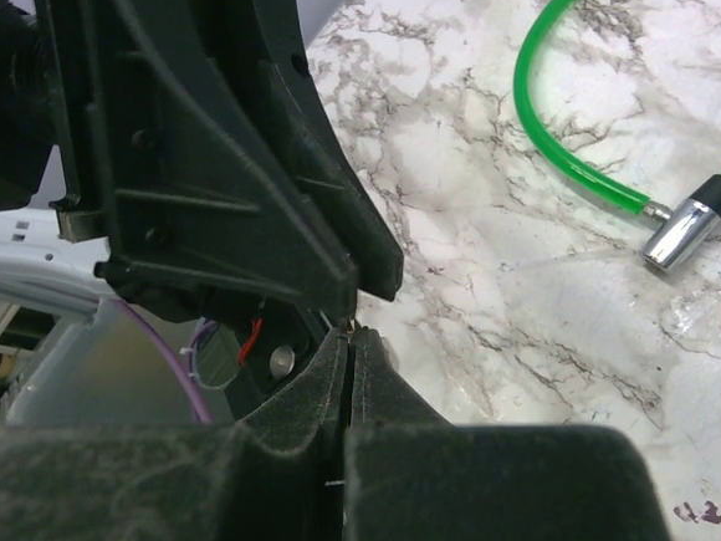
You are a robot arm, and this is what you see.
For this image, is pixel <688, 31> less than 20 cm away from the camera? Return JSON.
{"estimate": false}
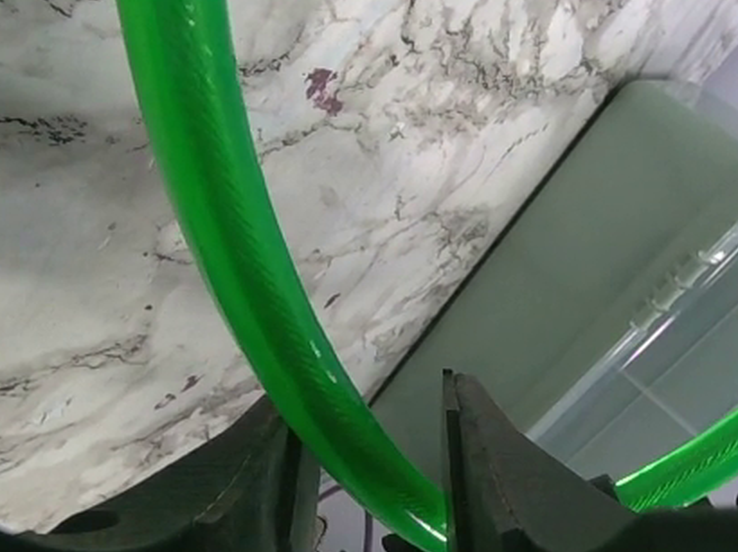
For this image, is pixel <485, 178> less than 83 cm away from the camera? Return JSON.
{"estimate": true}
